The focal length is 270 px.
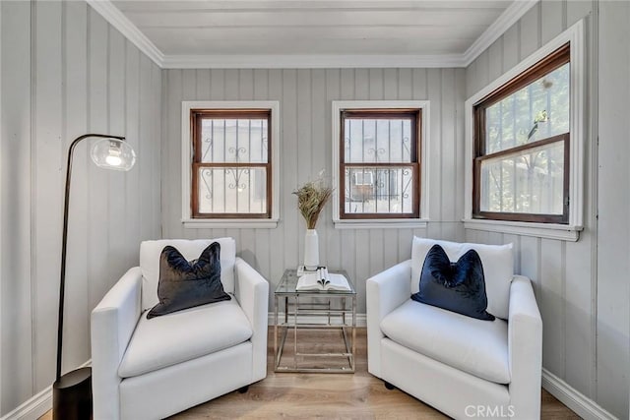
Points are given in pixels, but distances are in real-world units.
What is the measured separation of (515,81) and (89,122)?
9.60ft

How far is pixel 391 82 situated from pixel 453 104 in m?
0.61

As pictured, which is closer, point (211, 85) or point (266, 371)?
point (266, 371)

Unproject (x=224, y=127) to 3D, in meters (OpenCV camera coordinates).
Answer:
(-0.85, -0.78, 2.57)

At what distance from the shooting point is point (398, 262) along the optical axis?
8.20 ft

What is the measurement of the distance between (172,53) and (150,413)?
2.66 m

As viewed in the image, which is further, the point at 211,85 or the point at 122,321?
the point at 211,85

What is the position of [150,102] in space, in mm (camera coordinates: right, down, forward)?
(-1418, -923, 2332)

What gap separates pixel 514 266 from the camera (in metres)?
1.89

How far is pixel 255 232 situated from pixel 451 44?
7.66 feet

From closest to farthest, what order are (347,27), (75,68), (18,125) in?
(18,125) → (75,68) → (347,27)

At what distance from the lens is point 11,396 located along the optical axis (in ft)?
4.38

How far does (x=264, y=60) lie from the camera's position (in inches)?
96.0

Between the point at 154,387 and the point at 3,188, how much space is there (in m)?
1.21

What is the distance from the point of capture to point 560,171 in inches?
63.9

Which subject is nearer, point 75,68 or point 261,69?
point 75,68

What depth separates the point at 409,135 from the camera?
2.57 metres

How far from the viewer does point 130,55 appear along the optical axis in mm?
2111

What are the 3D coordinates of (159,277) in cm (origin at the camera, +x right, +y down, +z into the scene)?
(-99, 43, 173)

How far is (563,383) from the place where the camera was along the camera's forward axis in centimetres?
155

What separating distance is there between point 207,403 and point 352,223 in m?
1.65

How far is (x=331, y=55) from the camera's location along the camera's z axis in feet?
7.90

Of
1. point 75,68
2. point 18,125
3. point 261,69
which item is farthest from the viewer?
point 261,69
